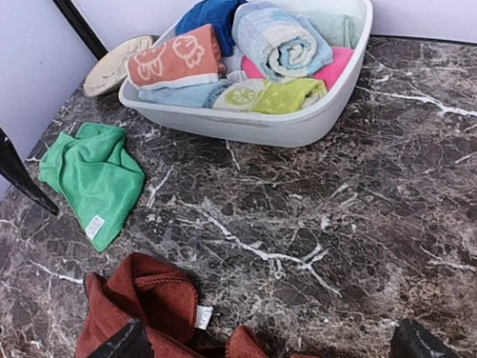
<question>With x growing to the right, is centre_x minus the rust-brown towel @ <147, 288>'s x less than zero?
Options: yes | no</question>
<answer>no</answer>
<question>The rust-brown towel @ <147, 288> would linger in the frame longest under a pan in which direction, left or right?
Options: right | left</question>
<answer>left</answer>
